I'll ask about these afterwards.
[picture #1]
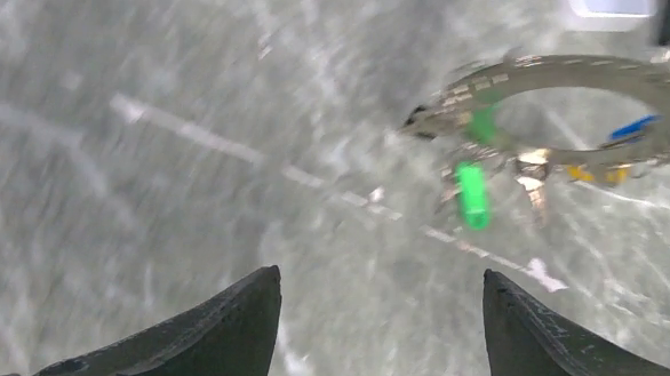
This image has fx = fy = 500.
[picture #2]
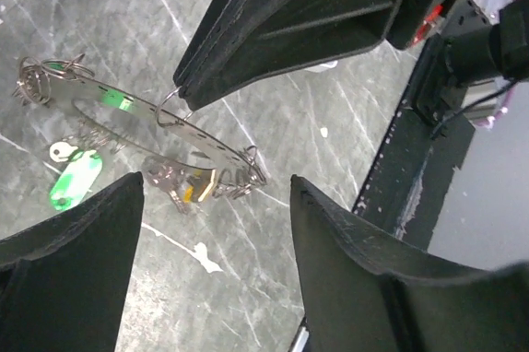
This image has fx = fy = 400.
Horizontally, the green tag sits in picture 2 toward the left.
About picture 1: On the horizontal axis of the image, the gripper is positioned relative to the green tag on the left.
